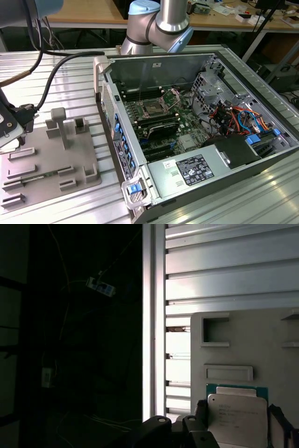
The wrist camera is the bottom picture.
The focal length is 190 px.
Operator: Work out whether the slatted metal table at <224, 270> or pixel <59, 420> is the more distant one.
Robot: Pixel <59, 420>
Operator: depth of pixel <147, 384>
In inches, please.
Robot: 10.6 in
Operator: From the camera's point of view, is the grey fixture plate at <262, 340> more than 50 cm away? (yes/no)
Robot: No
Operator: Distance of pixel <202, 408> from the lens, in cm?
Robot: 15.5 cm
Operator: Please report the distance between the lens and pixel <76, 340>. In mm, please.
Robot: 1318 mm
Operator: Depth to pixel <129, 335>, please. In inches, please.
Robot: 45.0 in
